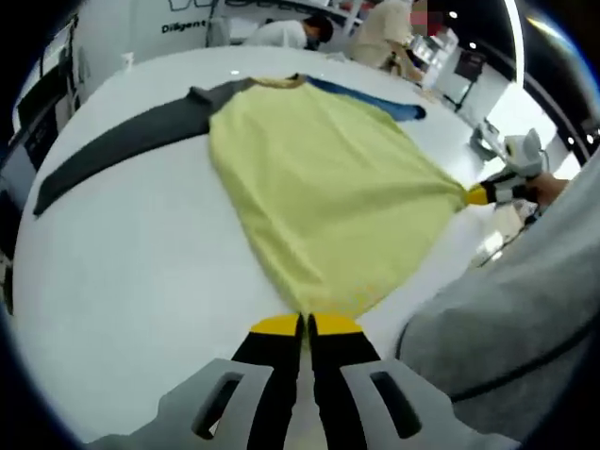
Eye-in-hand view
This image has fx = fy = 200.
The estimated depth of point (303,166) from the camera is two hundred seven millimetres.
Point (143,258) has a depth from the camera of one hundred twenty-one millimetres.
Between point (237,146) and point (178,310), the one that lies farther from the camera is point (237,146).
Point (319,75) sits four hundred sixty-three millimetres from the camera.
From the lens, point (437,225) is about two hundred thirteen millimetres away.
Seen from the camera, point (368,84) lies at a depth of five hundred fifty-seven millimetres.
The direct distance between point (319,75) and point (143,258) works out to five hundred ninety-seven millimetres.
